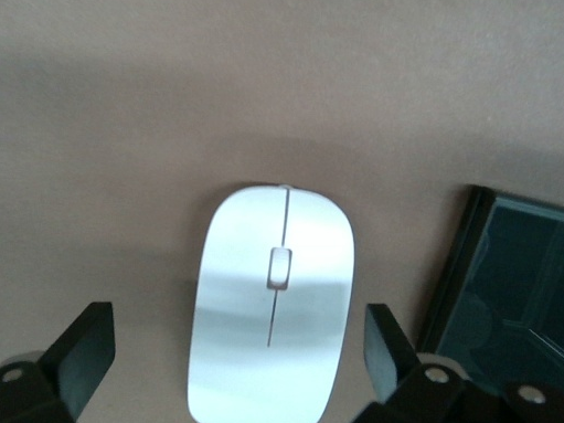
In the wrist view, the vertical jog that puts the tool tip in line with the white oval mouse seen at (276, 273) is 2.6 cm up.
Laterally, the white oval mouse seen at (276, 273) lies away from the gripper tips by 1.4 cm to the right.
